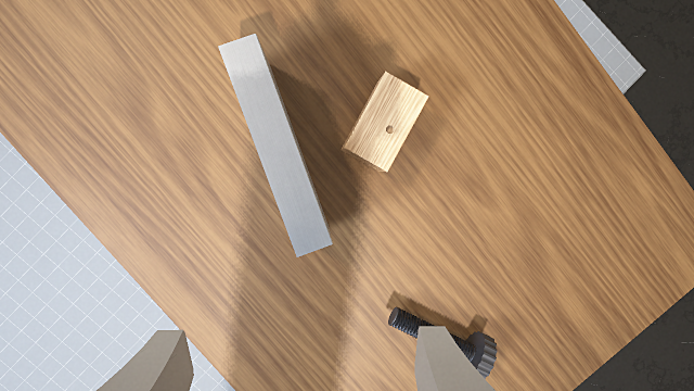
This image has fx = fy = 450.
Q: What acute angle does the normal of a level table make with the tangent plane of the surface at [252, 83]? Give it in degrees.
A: 90
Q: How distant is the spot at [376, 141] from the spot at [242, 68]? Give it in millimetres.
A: 103
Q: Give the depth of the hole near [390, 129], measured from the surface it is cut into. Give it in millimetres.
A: 4
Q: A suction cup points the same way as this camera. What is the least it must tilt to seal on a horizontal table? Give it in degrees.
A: 6
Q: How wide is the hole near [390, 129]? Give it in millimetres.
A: 6
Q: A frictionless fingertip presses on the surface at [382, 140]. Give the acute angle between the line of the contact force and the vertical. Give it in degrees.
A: 0
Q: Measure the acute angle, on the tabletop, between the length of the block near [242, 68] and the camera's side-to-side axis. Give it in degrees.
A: 70
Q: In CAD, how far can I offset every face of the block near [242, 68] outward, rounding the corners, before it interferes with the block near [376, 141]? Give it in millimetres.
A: 30
